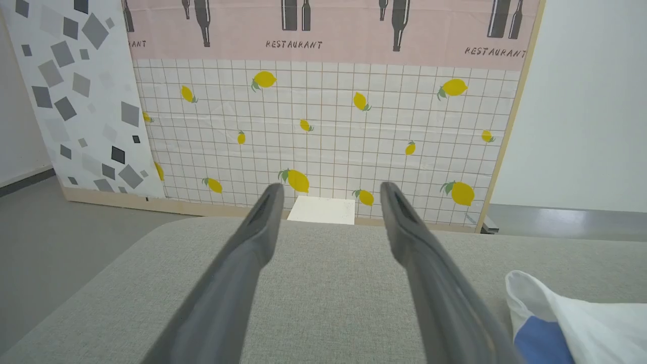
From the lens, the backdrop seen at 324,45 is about 74.8 cm away.
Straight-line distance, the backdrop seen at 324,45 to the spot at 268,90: 22.7 cm.
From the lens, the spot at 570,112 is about 89.6 cm away.
